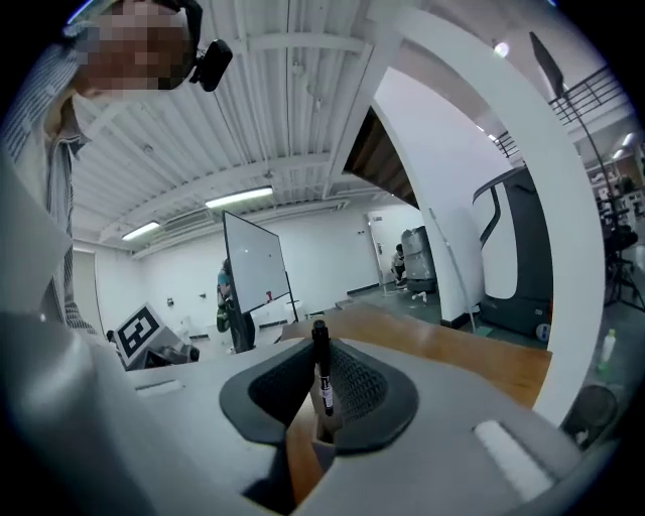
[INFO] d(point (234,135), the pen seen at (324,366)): 2.37 metres
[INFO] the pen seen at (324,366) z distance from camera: 0.10 metres
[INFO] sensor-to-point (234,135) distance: 1.43 metres
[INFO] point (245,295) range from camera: 1.20 metres
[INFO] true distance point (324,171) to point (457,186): 2.24 metres
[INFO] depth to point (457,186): 1.07 metres
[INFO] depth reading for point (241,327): 1.06 metres
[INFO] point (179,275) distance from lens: 3.09 metres
